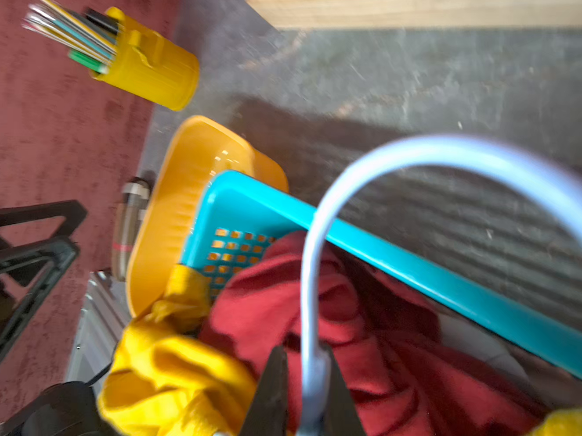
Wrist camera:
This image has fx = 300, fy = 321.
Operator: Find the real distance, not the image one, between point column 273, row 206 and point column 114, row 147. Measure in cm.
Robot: About 52.5 cm
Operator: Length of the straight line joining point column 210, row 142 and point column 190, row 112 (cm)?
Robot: About 12.5 cm
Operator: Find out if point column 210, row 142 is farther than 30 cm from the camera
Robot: Yes
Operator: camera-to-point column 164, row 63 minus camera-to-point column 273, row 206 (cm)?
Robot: About 21.7 cm
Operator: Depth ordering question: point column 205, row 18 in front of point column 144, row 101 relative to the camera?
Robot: Yes
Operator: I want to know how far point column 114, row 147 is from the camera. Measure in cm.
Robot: About 58.2 cm
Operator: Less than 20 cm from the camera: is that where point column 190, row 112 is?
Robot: No
